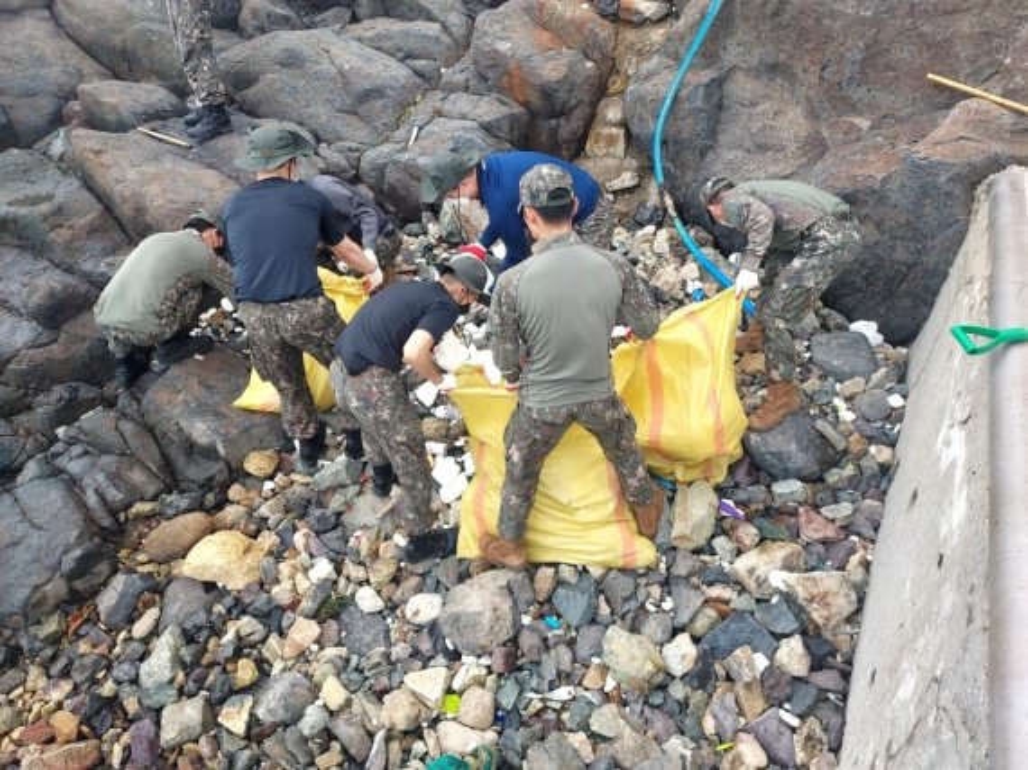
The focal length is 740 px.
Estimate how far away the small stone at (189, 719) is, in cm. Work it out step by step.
Endpoints: (183, 698), (182, 745)
True size ≈ 23.9 cm
Apparent size = sqrt((183 - 182)^2 + (745 - 698)^2) = 47 px
Depth = focal length * true size / apparent size = 740 * 23.9 / 47 = 376.3 cm
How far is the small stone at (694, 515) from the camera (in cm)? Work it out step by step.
Endpoints: (697, 480), (693, 550)
True size ≈ 38.9 cm
Apparent size = sqrt((697 - 693)^2 + (550 - 480)^2) = 70 px
Depth = focal length * true size / apparent size = 740 * 38.9 / 70 = 411.2 cm
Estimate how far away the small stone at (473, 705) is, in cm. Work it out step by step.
Endpoints: (475, 685), (475, 729)
True size ≈ 21.6 cm
Apparent size = 729 - 685 = 44 px
Depth = focal length * true size / apparent size = 740 * 21.6 / 44 = 363.3 cm
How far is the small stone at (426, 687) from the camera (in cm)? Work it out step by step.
Endpoints: (403, 681), (449, 681)
True size ≈ 23.5 cm
Apparent size = 449 - 403 = 46 px
Depth = focal length * true size / apparent size = 740 * 23.5 / 46 = 378.0 cm
